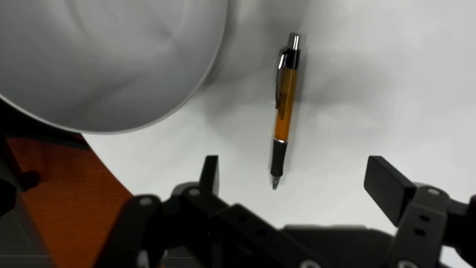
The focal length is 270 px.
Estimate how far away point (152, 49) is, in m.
0.206
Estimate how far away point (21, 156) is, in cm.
111.1
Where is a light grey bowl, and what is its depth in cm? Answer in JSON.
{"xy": [106, 60], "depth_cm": 20.8}
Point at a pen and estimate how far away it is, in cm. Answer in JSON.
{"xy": [288, 60], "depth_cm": 20.7}
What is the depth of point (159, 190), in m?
0.279
